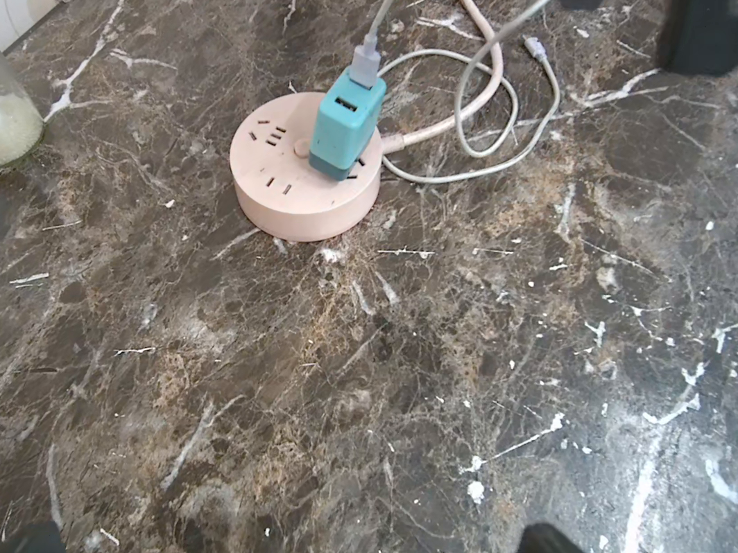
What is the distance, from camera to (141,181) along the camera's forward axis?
12.62 inches

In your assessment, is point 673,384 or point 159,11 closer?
point 673,384

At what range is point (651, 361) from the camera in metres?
0.284

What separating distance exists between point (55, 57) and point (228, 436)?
365 millimetres

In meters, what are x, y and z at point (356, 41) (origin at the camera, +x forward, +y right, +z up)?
(0.403, -0.013, 0.187)

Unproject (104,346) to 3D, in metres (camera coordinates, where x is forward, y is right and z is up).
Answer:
(0.260, -0.161, -0.040)

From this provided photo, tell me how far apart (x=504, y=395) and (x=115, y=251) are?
0.254 metres

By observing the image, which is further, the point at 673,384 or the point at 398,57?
the point at 398,57

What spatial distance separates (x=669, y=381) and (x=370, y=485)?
168 millimetres

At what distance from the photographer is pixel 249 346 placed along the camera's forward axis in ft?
0.880

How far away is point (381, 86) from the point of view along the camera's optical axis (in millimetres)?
264

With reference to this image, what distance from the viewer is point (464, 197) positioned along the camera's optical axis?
330 millimetres

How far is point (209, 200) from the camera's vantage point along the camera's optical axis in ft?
1.038

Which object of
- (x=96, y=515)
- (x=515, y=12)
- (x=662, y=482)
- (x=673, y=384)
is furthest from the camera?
(x=515, y=12)

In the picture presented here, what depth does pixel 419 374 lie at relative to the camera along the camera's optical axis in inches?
10.60

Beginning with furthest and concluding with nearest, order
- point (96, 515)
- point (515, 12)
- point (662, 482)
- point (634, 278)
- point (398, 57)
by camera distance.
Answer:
point (515, 12) > point (398, 57) > point (634, 278) > point (662, 482) > point (96, 515)

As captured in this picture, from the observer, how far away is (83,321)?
0.267 m

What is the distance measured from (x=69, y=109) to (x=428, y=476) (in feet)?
1.219

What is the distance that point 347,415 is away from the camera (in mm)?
255

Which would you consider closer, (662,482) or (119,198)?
(662,482)

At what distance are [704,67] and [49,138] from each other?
0.396m

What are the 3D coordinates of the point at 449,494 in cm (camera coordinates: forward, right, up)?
(24.2, 3.7, -10.2)

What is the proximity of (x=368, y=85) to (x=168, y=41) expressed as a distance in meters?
0.246
